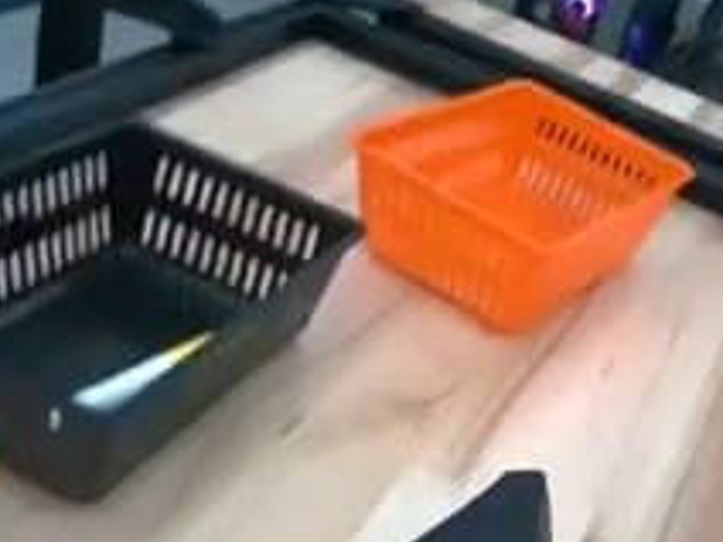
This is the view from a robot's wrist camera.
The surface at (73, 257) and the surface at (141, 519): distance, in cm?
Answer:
about 13.6 centimetres
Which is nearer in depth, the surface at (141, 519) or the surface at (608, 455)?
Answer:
the surface at (141, 519)
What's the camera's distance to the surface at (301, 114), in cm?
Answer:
about 64.4 centimetres
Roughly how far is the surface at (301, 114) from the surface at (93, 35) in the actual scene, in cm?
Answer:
about 11.5 centimetres
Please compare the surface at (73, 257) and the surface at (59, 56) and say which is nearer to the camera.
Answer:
the surface at (73, 257)
